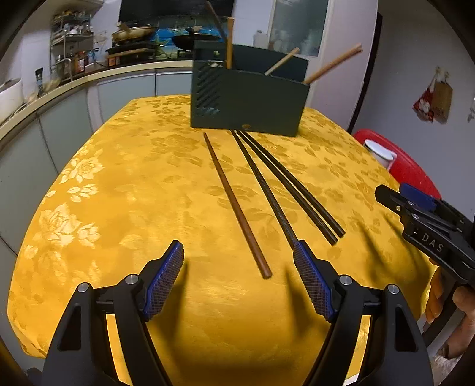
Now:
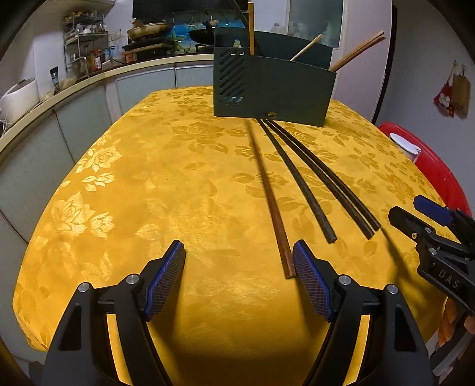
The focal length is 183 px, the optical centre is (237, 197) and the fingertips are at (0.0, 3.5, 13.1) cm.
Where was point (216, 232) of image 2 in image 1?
[191, 241]
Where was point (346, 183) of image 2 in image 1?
[312, 193]
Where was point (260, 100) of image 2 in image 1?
[235, 112]
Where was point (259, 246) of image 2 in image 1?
[229, 253]
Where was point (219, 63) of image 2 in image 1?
[197, 77]
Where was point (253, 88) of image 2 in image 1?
[229, 100]
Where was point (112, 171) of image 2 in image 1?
[95, 183]
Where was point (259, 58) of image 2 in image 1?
[235, 72]
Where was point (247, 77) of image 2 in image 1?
[223, 90]
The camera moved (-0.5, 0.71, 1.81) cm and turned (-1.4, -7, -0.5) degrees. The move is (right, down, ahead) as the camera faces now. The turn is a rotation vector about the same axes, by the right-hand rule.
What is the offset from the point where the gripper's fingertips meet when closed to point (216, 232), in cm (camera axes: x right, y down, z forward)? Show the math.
In image 1: (191, 241)
Lens distortion: small
Corrected for the turn = (191, 241) rotated by (1.4, 7, 0.5) degrees = (214, 235)
Disparity in y = 235 - 232 = 3 px, too small to triangulate
Depth ~ 13.7 cm
Right of the camera = (x - centre x) * depth / focal length = (216 - 237) * 13.7 / 183 = -1.6 cm
Down from the camera = (y - centre y) * depth / focal length = (232 - 197) * 13.7 / 183 = 2.6 cm
Offset = (right, down, depth) - fingertips = (-1.6, 2.6, 13.7) - (0.0, 3.5, 13.1) = (-1.6, -0.9, 0.6) cm
Would the fingertips close on that exact spot? maybe
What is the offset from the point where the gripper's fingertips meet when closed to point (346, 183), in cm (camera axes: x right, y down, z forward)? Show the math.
In image 1: (312, 193)
Lens distortion: too large to triangulate
Depth ~ 18.8 cm
Right of the camera ~ 12.8 cm
Down from the camera ~ -1.7 cm
Offset = (right, down, depth) - fingertips = (12.8, -1.7, 18.8) - (0.0, 3.5, 13.1) = (12.8, -5.2, 5.7) cm
Would the fingertips close on that exact spot? no
